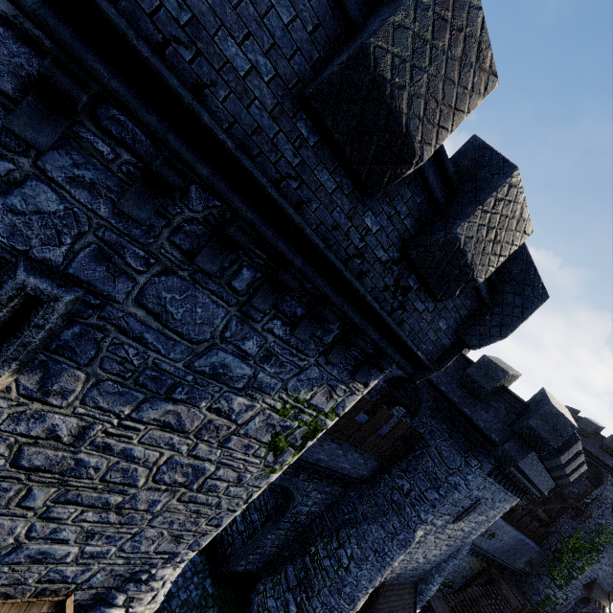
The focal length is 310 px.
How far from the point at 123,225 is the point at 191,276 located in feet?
3.20

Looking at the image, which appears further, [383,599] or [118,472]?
[383,599]

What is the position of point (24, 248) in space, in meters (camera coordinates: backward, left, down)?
(-3.29, 3.03, -0.62)

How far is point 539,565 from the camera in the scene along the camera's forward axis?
2919 cm

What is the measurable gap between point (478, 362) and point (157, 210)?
50.7ft

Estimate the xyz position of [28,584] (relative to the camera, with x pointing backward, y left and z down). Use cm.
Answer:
(-584, 531, 531)

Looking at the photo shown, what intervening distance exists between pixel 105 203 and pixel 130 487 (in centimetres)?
509

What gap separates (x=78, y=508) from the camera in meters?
5.39

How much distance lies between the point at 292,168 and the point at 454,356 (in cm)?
523

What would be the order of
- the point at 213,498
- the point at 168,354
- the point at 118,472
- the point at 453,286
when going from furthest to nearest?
the point at 213,498 > the point at 118,472 > the point at 453,286 > the point at 168,354

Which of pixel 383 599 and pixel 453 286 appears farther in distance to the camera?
pixel 383 599

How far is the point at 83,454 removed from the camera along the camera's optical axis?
4.88m

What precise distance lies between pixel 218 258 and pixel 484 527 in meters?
24.0

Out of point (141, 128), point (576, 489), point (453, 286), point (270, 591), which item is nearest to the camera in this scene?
point (141, 128)

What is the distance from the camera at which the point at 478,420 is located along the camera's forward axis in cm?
1393

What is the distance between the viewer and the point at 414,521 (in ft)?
45.5

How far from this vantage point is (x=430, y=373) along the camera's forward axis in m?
6.61

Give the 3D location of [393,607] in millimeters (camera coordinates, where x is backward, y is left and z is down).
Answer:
(-16469, -4658, 16186)

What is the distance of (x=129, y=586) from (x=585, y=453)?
4204cm

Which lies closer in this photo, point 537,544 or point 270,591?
point 270,591

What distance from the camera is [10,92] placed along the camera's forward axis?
2705 mm

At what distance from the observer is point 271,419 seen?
622 cm

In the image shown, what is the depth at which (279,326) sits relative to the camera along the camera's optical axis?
16.8 feet
